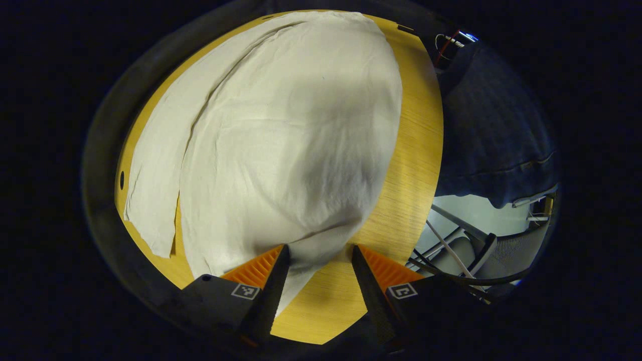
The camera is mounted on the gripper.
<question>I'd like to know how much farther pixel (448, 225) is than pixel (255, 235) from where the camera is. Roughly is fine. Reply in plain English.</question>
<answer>Behind pixel (255, 235), at a greater camera distance, sits pixel (448, 225), by 0.75 metres.</answer>
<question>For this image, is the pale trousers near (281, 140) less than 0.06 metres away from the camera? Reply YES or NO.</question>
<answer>NO</answer>
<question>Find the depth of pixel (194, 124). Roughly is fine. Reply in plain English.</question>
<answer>In this image, the depth of pixel (194, 124) is roughly 0.16 metres.</answer>
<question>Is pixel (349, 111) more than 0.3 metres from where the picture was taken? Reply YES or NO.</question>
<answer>NO</answer>
